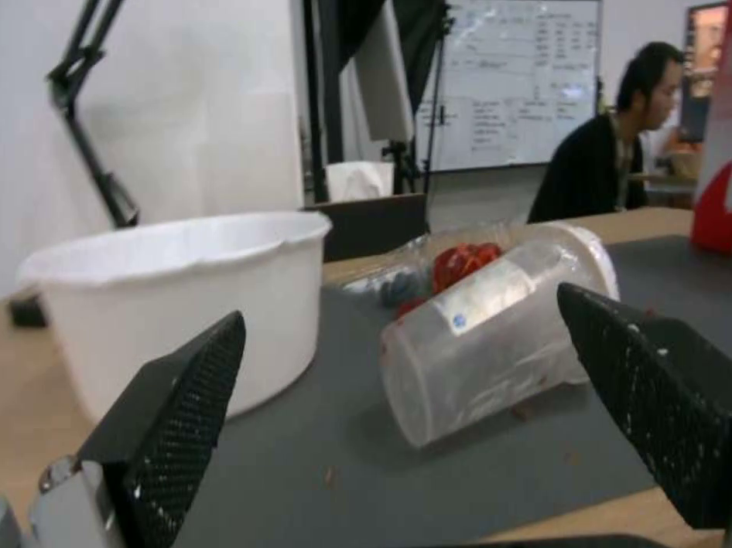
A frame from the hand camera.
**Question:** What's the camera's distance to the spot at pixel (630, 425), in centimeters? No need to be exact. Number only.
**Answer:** 9

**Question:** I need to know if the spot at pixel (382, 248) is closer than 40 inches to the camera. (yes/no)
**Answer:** Yes.

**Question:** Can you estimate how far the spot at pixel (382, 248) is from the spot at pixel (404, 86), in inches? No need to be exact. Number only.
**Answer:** 28

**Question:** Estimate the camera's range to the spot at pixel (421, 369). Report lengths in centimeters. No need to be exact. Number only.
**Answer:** 20

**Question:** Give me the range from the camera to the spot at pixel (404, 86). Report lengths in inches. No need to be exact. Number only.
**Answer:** 49

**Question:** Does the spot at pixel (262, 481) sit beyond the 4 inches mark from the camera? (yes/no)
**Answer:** Yes.

